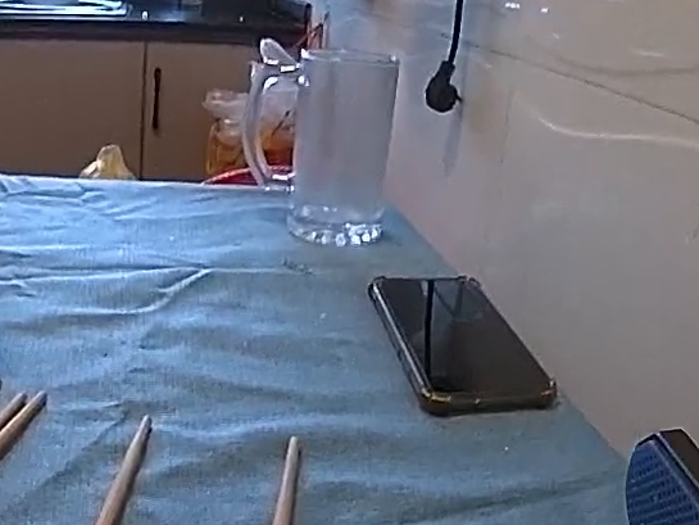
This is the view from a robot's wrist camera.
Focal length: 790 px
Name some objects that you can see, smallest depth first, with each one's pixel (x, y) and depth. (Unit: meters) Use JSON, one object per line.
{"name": "black smartphone", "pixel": [457, 352], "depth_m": 0.453}
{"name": "clear glass mug", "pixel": [345, 114], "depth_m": 0.621}

